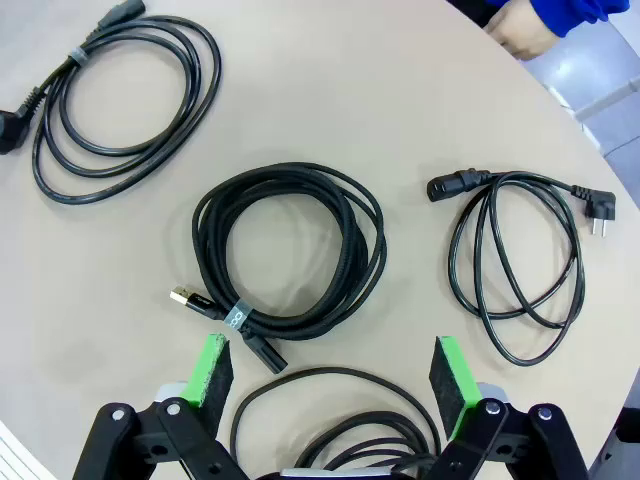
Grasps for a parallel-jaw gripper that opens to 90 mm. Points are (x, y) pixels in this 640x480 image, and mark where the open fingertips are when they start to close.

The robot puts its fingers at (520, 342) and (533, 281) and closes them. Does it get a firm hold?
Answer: Yes

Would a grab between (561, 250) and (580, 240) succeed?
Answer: Yes

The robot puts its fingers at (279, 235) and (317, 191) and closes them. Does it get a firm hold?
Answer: No

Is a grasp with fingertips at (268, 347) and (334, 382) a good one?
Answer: No

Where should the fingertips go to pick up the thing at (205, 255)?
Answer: [[312, 266], [377, 301]]

